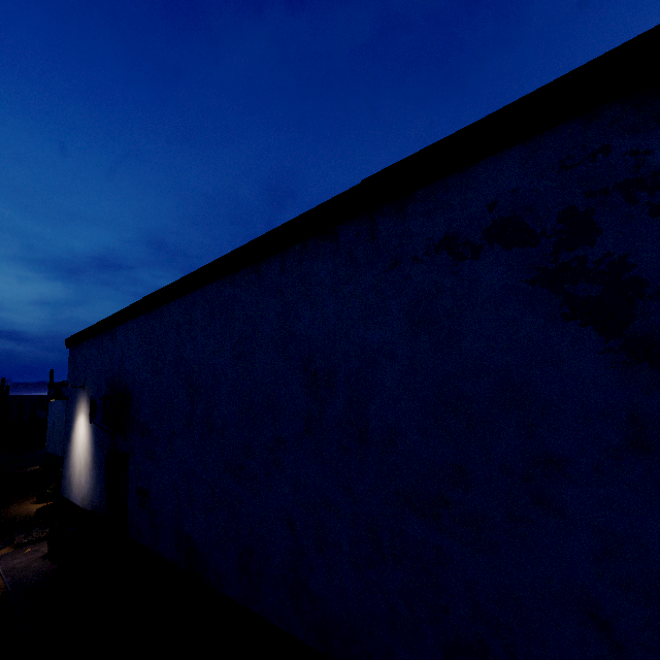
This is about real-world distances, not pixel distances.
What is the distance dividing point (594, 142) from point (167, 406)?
595cm

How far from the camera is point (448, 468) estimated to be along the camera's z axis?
245 cm

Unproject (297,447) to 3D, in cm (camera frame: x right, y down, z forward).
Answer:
(-34, 122, 345)

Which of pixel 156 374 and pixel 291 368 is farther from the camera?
pixel 156 374

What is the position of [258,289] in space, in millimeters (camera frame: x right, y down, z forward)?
(-890, -506, 4098)

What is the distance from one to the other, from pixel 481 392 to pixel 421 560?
1.38m

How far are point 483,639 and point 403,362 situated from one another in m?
1.93

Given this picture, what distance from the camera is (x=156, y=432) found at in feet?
18.3

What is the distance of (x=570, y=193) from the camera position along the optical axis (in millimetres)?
2102

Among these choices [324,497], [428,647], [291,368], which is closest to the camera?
[428,647]

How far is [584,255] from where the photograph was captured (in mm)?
2031

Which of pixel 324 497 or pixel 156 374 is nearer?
pixel 324 497

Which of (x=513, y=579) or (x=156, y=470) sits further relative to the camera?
(x=156, y=470)

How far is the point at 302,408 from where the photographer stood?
3449mm

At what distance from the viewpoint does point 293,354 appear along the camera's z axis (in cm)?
361

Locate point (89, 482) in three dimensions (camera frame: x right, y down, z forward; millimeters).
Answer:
(-5513, 3482, 7555)

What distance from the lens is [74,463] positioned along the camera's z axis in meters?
8.37

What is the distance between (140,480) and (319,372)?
15.2 feet

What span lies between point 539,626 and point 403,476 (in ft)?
3.73

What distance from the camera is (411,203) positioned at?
2822 mm

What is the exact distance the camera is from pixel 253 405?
3977 millimetres

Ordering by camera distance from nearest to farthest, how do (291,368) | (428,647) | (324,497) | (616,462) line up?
(616,462), (428,647), (324,497), (291,368)

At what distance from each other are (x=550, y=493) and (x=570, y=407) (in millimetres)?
549
